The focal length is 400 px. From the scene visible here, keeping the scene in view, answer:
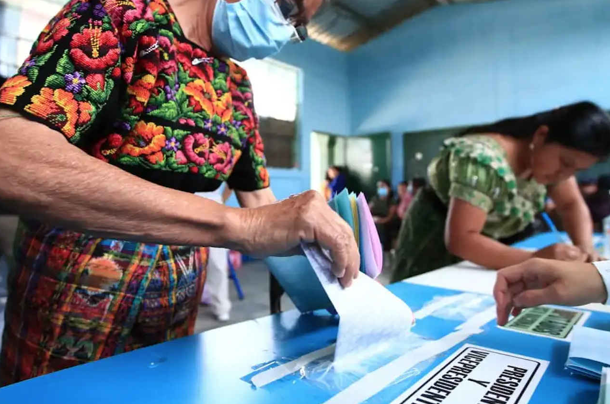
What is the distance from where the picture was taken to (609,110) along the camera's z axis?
4134 mm

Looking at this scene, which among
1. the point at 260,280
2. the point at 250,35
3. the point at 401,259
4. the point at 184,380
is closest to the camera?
the point at 184,380

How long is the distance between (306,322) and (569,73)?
4.89 metres

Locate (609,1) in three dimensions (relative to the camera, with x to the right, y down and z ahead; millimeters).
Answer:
(3163, -2089, 3975)

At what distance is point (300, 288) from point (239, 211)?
10.7 inches

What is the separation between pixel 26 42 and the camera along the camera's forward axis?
338cm

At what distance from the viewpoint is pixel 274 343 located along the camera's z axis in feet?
2.20

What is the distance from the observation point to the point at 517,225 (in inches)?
58.5

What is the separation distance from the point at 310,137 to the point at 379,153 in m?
1.06

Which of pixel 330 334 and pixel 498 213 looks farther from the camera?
pixel 498 213

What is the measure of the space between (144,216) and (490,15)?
5450 mm

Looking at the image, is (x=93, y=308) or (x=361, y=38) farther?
(x=361, y=38)

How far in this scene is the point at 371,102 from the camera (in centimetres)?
603

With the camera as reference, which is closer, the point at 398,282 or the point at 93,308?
the point at 93,308

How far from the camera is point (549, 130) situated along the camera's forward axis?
1.36m

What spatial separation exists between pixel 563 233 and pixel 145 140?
2525mm

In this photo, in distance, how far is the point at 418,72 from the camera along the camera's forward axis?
5.47 metres

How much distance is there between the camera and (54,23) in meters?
0.54

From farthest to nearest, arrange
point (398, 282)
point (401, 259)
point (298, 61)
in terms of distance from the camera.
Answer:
point (298, 61), point (401, 259), point (398, 282)

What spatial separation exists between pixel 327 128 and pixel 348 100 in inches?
25.0

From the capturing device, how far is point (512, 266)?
710mm

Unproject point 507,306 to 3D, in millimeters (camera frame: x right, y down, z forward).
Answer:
(346, 177, 702)

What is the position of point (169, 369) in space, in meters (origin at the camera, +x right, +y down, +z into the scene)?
(-0.18, 0.22, 0.56)
